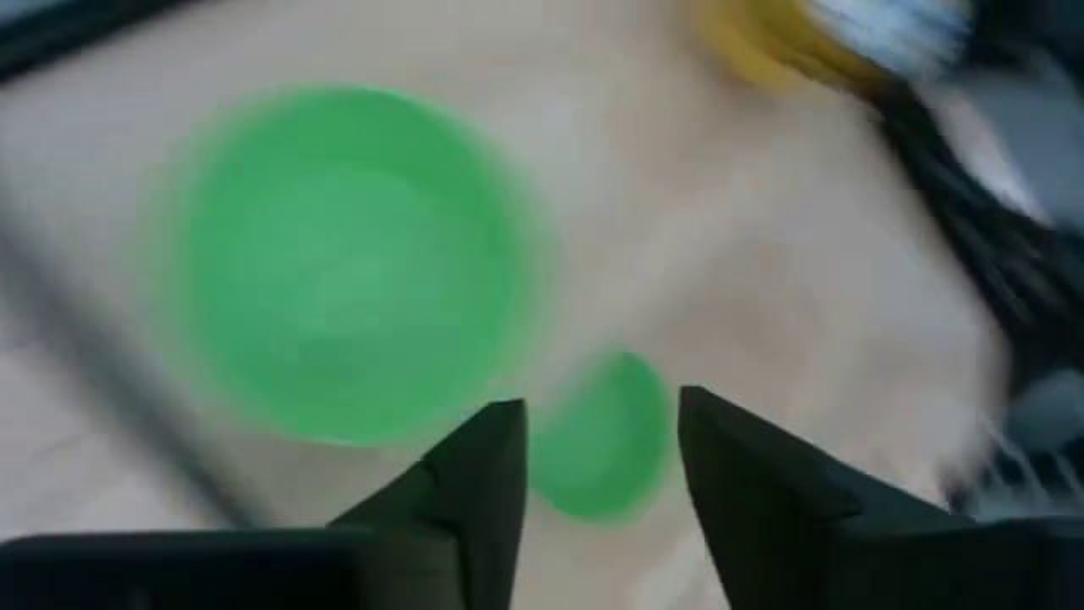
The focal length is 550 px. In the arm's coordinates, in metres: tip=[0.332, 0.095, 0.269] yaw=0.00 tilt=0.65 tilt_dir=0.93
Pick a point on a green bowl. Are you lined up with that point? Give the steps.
Green bowl: at (600, 448)
Where the gripper would land if lowered straight down: (388, 402)
Offset right in the picture ≈ 0.152 m
Offset up in the picture ≈ -0.034 m
Picture right, in the arm's axes = (cos(yaw), sin(yaw)) = (cos(0.00), sin(0.00)) = (1.000, 0.000)
Picture up, in the arm's axes = (-sin(yaw), cos(yaw)) = (0.000, 1.000)
Move = offset right × picture right + offset up × picture up = 0.152 × (1.000, 0.000) + (-0.034) × (0.000, 1.000) = (0.152, -0.034) m
New position = tip + move = (0.332, 0.095) + (0.152, -0.034) = (0.484, 0.061) m
Distance to move = √(0.152² + (-0.034)²) = 0.156 m
Lined up (within 0.02 m)? 0.156 ≥ 0.02, so no
